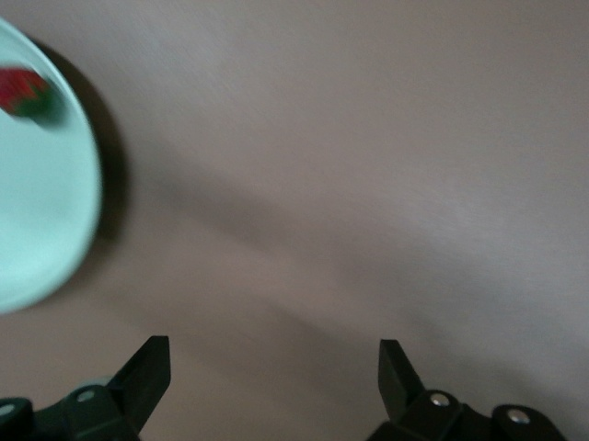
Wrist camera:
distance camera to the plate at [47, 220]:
247 millimetres.
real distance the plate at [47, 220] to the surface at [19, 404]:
185 millimetres.
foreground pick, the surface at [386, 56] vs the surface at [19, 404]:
The surface at [19, 404].
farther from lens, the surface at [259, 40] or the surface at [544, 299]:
The surface at [544, 299].
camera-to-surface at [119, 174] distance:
247 millimetres.
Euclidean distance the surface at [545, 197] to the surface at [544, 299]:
78 millimetres.
